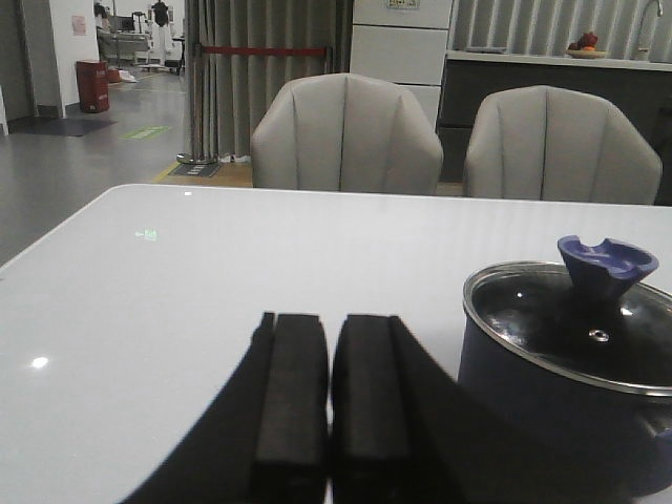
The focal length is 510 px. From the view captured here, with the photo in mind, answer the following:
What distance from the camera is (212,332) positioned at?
0.472m

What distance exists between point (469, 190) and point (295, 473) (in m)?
1.238

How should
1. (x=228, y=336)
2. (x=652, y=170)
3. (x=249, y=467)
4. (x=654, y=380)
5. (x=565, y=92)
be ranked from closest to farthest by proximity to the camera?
1. (x=249, y=467)
2. (x=654, y=380)
3. (x=228, y=336)
4. (x=652, y=170)
5. (x=565, y=92)

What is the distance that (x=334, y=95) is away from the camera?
1350 mm

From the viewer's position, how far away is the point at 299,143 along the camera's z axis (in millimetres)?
1317

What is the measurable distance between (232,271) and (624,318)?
0.399 meters

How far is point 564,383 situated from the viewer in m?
0.297

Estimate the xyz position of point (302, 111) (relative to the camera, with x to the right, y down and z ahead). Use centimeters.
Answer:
(-8.7, -29.8, 131.6)

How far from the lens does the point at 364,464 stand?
0.245 ft

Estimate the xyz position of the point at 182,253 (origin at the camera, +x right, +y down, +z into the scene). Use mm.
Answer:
(-189, 31, 630)

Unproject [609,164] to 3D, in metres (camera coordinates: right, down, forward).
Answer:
(0.676, -0.159, 1.287)

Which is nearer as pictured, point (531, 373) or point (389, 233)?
point (531, 373)

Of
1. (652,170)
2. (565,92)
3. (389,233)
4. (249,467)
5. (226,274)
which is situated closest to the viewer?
(249,467)

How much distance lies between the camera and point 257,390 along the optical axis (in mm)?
82

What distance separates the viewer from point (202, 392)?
0.394 m

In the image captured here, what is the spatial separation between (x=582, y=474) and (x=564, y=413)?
0.270 metres

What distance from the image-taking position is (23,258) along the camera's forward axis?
1.889 ft

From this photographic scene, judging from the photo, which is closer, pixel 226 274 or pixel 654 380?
pixel 654 380

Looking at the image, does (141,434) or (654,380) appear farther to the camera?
(141,434)

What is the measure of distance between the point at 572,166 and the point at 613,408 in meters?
1.155

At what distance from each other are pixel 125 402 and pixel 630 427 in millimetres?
331

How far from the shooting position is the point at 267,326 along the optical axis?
0.340 ft

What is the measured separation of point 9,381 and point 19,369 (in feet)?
0.053
